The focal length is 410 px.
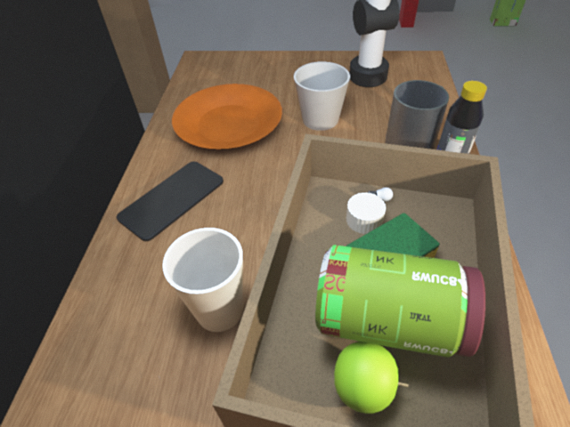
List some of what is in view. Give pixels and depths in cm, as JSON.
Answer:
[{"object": "bottle", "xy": [463, 119], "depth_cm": 56.7}, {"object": "cap", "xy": [365, 213], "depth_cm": 54.3}, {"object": "phone", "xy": [169, 200], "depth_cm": 60.6}, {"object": "cup", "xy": [321, 102], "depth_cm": 66.2}]

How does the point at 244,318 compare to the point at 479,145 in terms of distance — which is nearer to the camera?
the point at 244,318

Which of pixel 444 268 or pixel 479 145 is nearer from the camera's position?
pixel 444 268

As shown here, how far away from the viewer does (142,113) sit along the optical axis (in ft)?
7.232

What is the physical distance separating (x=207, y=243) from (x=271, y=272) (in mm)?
78

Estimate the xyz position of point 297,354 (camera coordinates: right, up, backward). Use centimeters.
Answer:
(1.3, -15.5, -44.9)

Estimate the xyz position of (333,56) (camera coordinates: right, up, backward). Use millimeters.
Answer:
(105, 340, -885)

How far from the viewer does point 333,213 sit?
0.584 metres

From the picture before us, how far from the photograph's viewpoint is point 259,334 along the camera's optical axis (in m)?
0.444

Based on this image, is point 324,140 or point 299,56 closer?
point 324,140

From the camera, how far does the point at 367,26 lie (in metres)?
0.708

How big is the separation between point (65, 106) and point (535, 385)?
0.852 metres

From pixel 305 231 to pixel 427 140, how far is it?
24.4cm

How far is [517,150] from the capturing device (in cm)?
188.7

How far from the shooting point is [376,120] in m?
0.728

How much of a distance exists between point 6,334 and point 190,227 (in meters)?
0.356

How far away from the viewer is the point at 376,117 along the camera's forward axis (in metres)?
0.734

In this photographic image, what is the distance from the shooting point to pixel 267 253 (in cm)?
45.3
